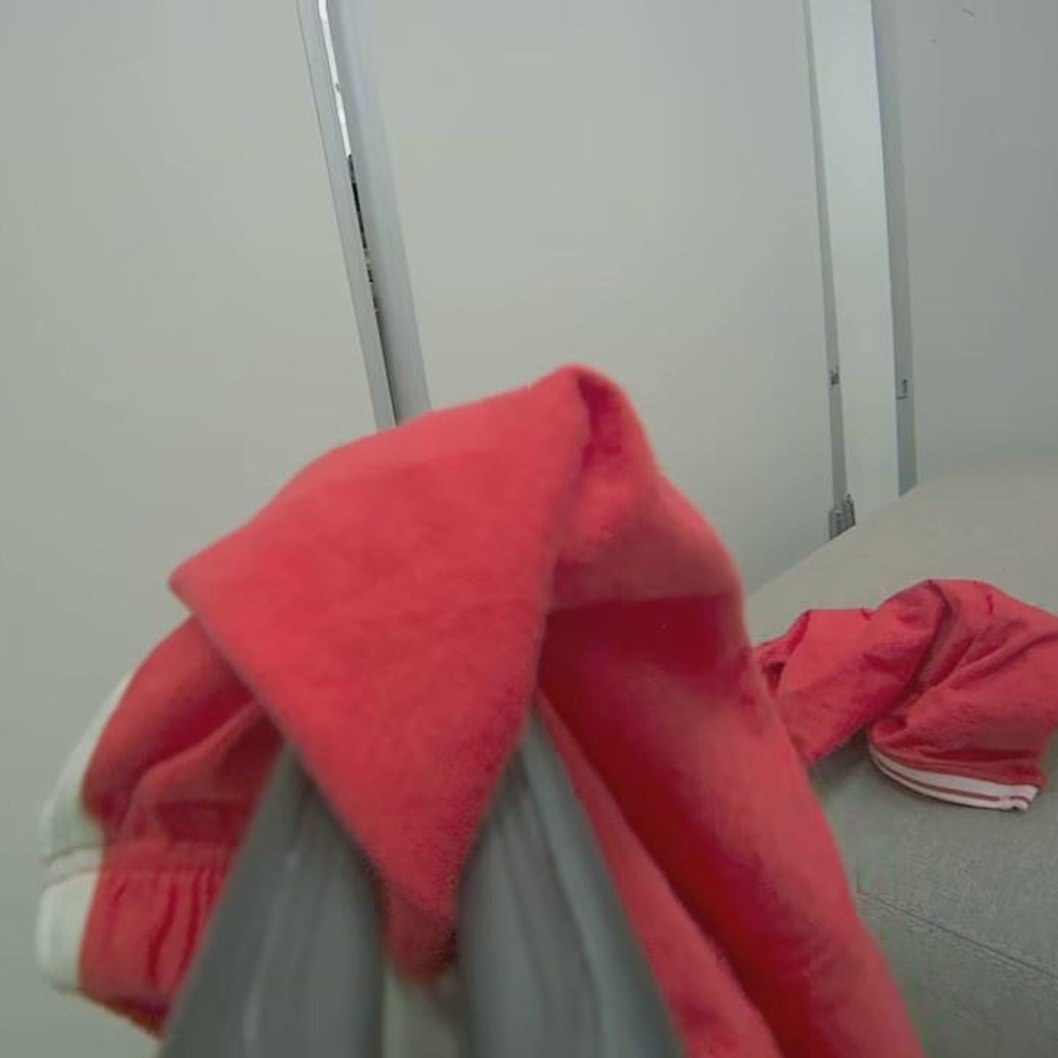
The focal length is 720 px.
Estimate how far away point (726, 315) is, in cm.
116.8
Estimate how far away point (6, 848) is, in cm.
57.2
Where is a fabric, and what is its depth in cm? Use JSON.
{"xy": [952, 666], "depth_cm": 44.9}
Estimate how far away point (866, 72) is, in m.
1.08
